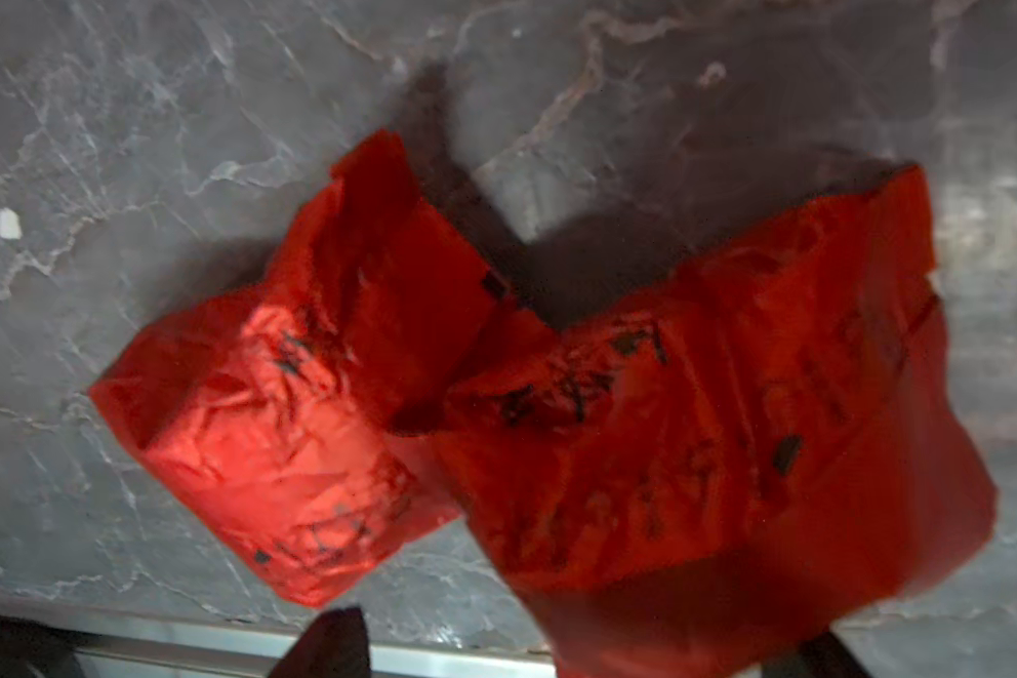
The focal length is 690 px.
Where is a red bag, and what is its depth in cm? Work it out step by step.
Position in the image: (250, 396)
Edges: (195, 512), (485, 263)
Size in the image = sqrt((485 - 195)^2 + (512 - 263)^2) = 382 px
Actual size: about 6.2 cm
Distance from the camera = focal length * actual size / size in the image = 690 * 6.2 / 382 = 11.2 cm
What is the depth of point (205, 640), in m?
0.199
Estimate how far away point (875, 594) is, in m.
0.081
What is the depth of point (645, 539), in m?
0.084
